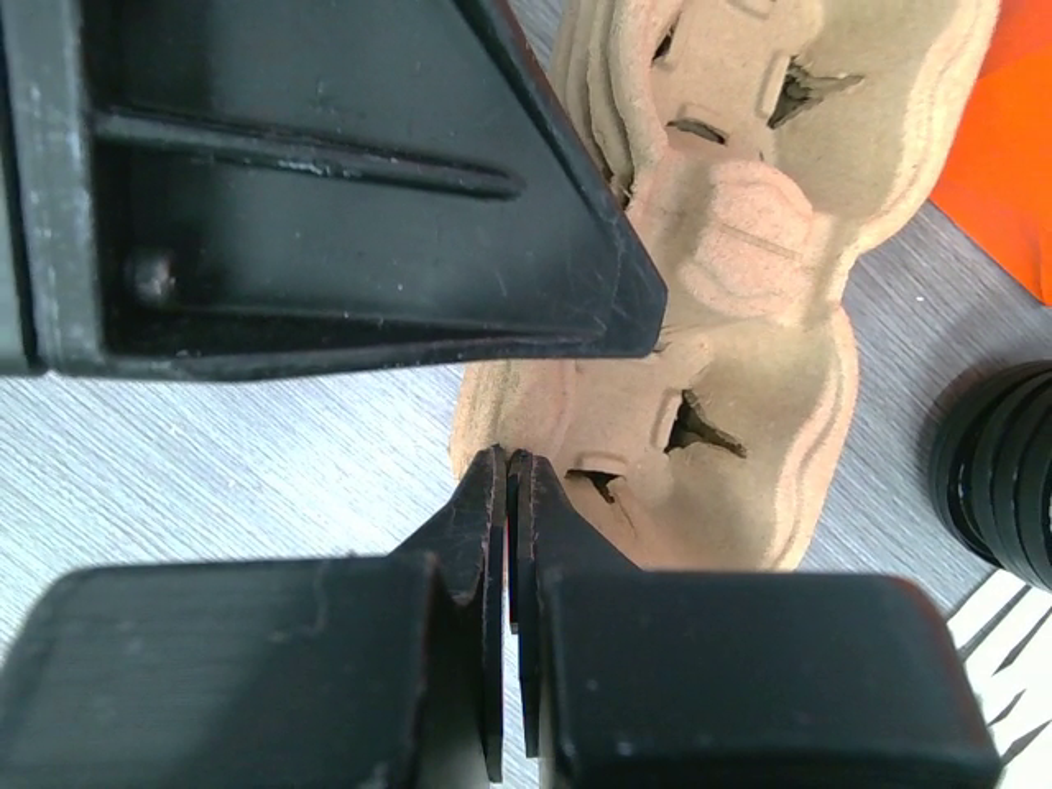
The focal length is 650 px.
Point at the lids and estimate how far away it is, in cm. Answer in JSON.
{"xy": [1003, 477], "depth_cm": 22.9}
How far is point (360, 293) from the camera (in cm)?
8.3
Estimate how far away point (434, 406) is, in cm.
28.3
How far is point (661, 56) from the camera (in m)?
0.170
